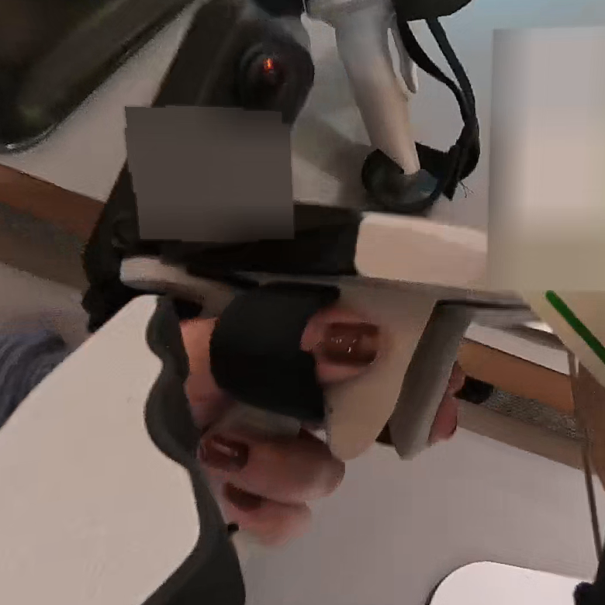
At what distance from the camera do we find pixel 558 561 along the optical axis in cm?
28.0

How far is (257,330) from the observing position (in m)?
0.150

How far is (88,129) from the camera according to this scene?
0.358 meters

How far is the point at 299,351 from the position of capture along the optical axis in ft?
0.481

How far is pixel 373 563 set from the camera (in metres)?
0.280

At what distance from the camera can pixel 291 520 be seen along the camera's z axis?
0.185 metres

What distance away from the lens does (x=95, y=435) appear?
0.302 ft

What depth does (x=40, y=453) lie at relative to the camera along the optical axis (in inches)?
3.57

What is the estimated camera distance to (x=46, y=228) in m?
0.381
